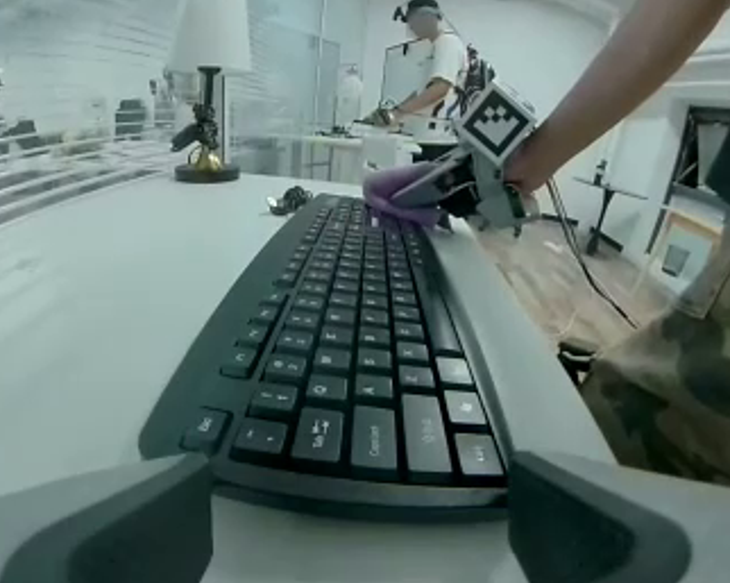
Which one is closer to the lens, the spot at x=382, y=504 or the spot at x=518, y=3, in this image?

When the spot at x=382, y=504 and the spot at x=518, y=3 are compared by distance to the camera, the closer is the spot at x=382, y=504.

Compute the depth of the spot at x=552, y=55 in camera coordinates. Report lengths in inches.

The spot at x=552, y=55 sits 131.8 in from the camera.

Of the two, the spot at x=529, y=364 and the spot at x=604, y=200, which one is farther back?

Checking the spot at x=529, y=364 against the spot at x=604, y=200, the farther from the camera turns out to be the spot at x=604, y=200.

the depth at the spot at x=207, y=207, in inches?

The camera sees the spot at x=207, y=207 at a depth of 17.7 in.

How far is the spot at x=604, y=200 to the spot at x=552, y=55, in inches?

The direct distance between the spot at x=604, y=200 and the spot at x=552, y=55 works out to 73.9 in.

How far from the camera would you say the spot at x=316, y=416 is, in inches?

The camera sees the spot at x=316, y=416 at a depth of 4.8 in.

